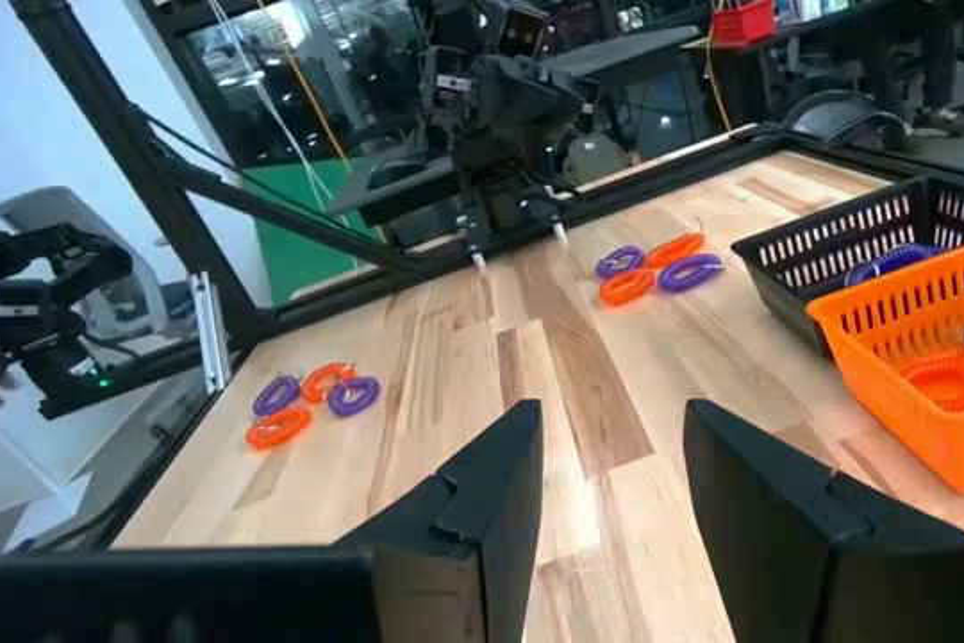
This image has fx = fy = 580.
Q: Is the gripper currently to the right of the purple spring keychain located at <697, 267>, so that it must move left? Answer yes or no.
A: No.
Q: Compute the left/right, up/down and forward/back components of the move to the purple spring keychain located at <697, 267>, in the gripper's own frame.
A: Right: 105 mm / down: 79 mm / forward: 410 mm.
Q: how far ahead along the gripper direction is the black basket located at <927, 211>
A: 321 mm.
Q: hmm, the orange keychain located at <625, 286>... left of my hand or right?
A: Right.
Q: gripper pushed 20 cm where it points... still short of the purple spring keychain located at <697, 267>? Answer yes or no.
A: Yes.
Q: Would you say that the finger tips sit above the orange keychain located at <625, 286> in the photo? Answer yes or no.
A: No.
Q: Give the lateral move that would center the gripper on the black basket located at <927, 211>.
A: Right: 248 mm.
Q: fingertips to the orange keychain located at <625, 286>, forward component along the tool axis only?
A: 414 mm.
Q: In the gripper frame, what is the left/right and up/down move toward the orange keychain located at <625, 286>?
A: Right: 42 mm / down: 99 mm.
